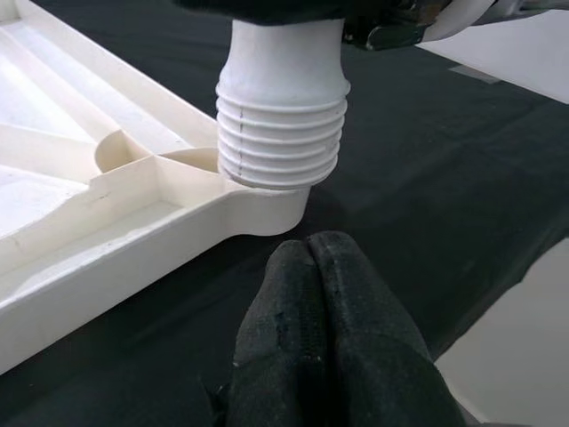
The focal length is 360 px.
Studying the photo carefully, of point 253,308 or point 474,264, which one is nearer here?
point 253,308

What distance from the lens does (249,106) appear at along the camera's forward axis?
162 millimetres

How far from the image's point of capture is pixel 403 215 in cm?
26.0

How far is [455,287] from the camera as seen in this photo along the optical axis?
0.721 feet

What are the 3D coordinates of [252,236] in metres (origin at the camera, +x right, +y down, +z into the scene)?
(-0.021, 0.015, 0.225)

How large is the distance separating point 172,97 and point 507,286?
0.267 meters

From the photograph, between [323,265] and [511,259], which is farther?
[511,259]

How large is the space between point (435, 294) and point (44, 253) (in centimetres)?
22.5

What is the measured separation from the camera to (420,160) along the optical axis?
31.8cm

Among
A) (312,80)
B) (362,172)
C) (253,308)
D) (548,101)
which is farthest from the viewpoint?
(548,101)

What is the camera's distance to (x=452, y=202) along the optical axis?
0.912 feet

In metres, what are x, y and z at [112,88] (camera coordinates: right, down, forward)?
(-0.157, -0.111, 0.325)

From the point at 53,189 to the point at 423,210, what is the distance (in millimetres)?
255

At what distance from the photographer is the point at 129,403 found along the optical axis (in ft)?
0.503

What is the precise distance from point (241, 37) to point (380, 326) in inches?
5.47

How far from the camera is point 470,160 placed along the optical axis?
32.6 centimetres

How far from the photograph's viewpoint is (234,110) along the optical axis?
16.8cm

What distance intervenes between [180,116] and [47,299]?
0.529 ft

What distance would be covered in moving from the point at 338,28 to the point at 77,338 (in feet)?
0.610

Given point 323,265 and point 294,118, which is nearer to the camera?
point 323,265

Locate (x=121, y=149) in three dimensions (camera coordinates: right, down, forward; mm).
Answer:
(-108, -41, 236)

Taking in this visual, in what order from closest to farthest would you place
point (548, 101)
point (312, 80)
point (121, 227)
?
point (312, 80), point (121, 227), point (548, 101)

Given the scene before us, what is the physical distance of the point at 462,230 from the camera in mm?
256
